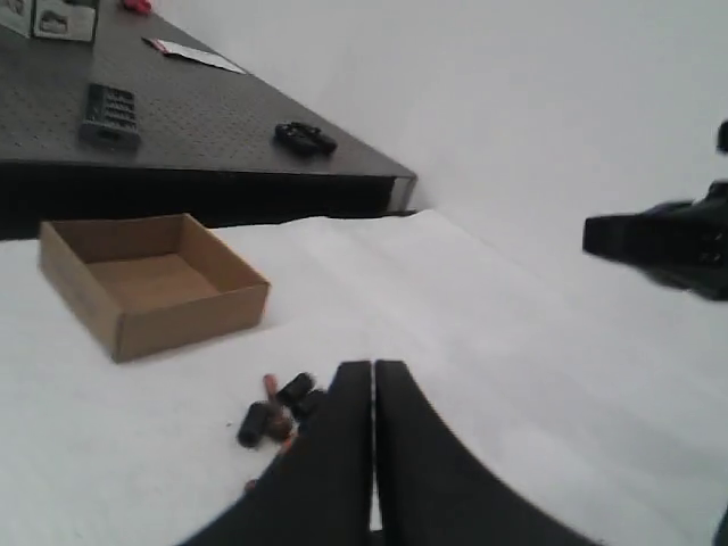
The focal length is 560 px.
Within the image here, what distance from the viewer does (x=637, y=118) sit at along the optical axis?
2.607ft

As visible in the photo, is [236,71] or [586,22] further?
[236,71]

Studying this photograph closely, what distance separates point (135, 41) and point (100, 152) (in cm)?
68.4

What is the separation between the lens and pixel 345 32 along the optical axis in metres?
1.156

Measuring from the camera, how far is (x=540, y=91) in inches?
34.86

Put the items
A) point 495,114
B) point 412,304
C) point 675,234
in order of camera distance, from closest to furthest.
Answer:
point 675,234 < point 412,304 < point 495,114

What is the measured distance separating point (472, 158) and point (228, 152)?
1.391ft

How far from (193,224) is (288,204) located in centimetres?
28.3

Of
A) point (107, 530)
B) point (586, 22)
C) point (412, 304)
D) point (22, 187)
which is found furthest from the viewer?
point (586, 22)

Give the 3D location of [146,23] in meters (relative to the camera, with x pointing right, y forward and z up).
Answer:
(-0.553, 1.435, 0.572)

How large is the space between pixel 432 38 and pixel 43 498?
91.5cm

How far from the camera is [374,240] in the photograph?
33.33 inches

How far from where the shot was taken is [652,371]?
788mm

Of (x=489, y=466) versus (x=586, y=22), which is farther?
(x=586, y=22)

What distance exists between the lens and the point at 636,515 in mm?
499

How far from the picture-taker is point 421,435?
8.5cm

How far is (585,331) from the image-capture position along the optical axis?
83.1cm

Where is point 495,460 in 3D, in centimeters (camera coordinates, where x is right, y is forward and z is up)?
(11.5, 49.8, -18.6)

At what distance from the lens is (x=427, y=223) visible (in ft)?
3.291

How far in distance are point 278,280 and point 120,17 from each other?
1.080 m

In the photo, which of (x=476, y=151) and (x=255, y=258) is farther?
(x=476, y=151)

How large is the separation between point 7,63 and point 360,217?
0.574 metres

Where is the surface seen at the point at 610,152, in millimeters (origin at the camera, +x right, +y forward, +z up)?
(358, 824, 140)
